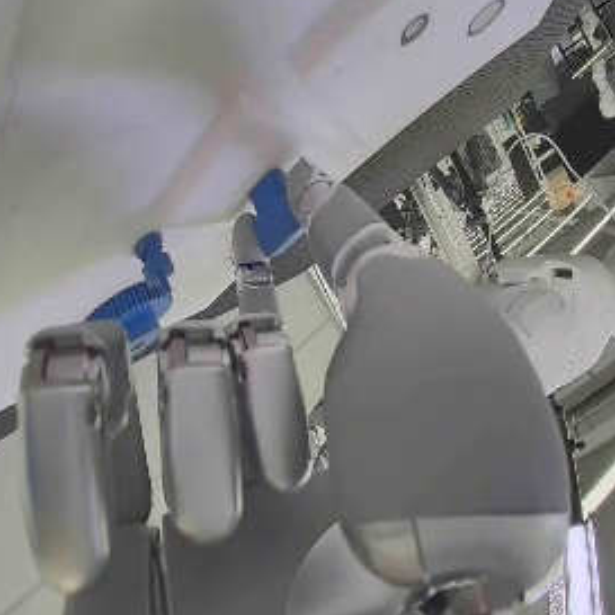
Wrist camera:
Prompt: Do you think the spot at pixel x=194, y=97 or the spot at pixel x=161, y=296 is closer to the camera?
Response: the spot at pixel x=194, y=97

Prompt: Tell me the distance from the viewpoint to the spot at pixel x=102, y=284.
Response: ~0.127 meters

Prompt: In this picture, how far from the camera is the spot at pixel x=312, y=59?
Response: ~0.087 meters

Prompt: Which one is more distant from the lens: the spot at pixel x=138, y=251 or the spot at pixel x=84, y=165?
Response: the spot at pixel x=138, y=251

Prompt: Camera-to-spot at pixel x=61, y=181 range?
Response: ~0.063 meters

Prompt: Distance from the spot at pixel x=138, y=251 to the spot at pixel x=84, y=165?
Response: ~0.062 meters

